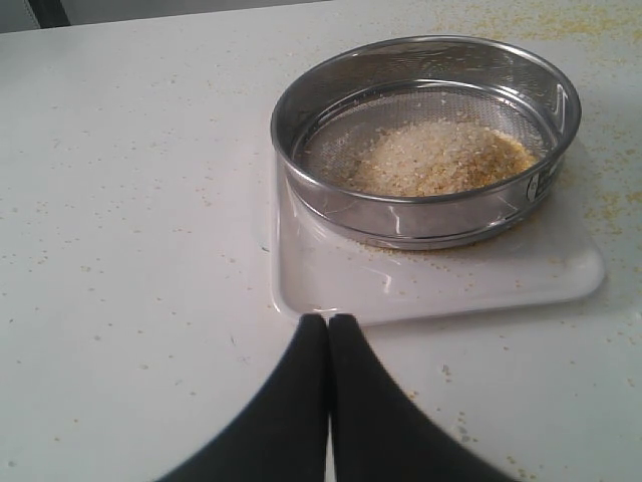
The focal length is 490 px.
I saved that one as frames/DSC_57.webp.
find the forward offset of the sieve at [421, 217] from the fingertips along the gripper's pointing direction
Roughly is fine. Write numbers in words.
six inches
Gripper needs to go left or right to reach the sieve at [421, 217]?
right
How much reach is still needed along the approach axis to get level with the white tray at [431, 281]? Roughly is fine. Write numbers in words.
seven inches
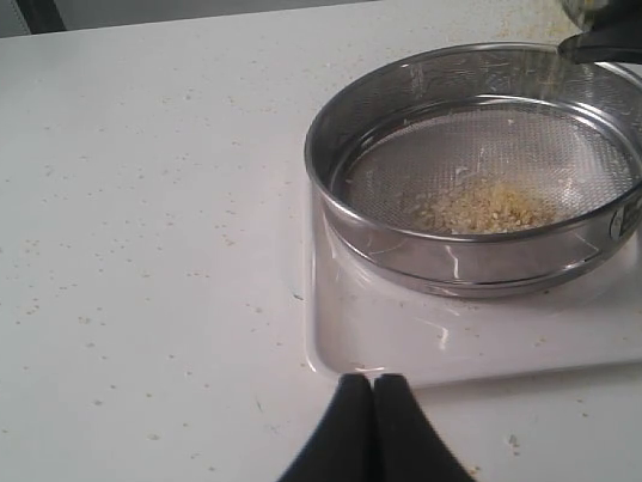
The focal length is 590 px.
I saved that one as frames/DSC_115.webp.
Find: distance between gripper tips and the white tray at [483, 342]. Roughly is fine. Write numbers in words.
seven inches
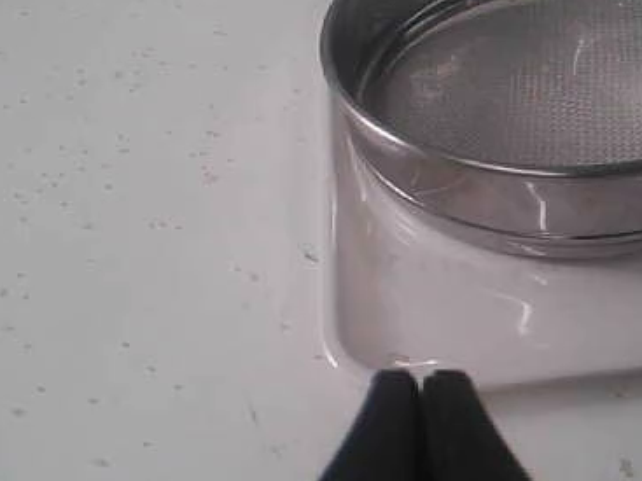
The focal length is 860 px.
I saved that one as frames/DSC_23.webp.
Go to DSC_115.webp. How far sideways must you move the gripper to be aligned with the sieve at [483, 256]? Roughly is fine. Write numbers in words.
right two inches
